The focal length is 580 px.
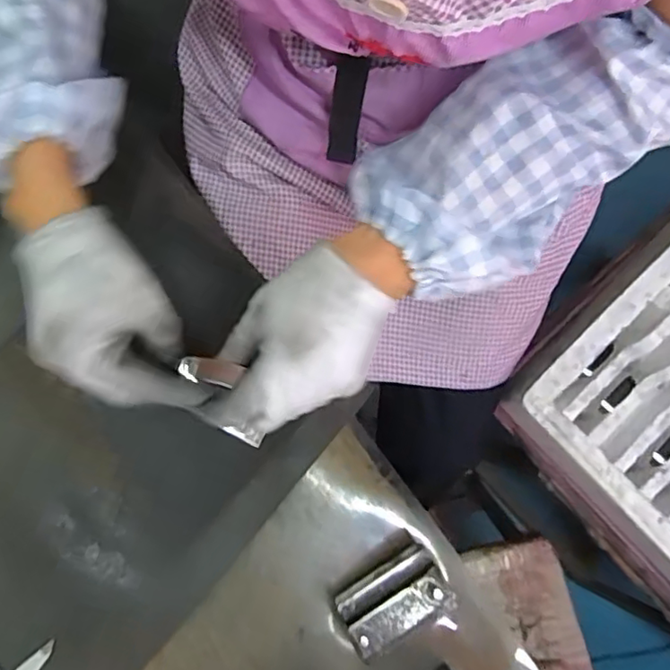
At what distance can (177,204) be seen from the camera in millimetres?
442

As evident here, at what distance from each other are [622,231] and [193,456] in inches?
26.03

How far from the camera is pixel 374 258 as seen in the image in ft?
1.13

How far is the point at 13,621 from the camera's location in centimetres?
42.1

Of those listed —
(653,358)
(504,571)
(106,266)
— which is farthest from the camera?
(504,571)

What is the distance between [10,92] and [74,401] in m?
0.23

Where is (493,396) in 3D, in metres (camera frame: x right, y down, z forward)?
(0.161, 0.057, 0.642)

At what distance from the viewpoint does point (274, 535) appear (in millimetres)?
444

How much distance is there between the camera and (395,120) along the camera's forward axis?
432 mm

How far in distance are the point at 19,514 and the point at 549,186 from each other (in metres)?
0.43

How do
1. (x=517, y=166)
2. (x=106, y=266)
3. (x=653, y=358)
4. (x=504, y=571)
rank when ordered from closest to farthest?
1. (x=106, y=266)
2. (x=517, y=166)
3. (x=653, y=358)
4. (x=504, y=571)

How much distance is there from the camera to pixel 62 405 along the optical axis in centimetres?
43.5

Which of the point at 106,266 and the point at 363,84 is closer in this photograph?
the point at 106,266

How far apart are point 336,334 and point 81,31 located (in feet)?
0.86

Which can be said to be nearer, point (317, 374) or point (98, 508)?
point (317, 374)

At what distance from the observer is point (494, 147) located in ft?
1.11

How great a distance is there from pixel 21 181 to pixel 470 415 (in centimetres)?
47.4

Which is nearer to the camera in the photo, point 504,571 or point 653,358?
point 653,358

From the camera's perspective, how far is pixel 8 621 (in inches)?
16.58

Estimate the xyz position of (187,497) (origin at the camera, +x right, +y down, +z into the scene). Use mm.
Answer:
(-111, 114, 439)

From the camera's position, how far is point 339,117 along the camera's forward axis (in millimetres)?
419

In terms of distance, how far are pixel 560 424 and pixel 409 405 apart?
150mm

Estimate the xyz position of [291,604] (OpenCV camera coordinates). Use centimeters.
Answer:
(-3.5, 18.3, 44.0)
